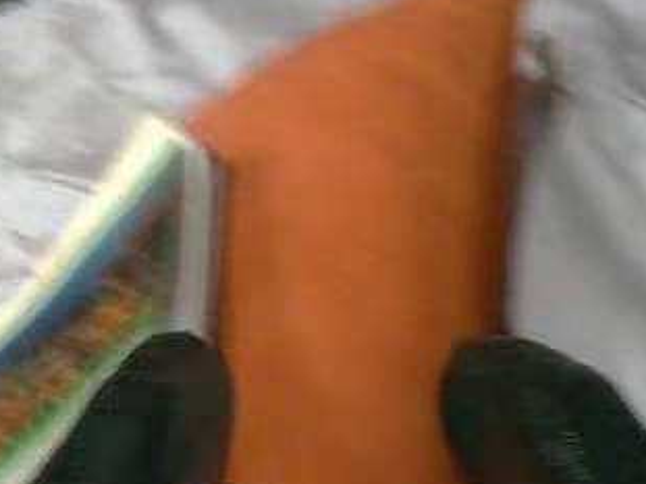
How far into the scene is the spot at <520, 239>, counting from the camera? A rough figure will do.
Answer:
30cm.
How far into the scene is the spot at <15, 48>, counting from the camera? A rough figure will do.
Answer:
83cm.
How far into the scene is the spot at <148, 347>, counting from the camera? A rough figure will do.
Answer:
10cm.
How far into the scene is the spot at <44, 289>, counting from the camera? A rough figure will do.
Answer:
29cm.
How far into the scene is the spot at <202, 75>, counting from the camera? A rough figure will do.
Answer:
58cm.
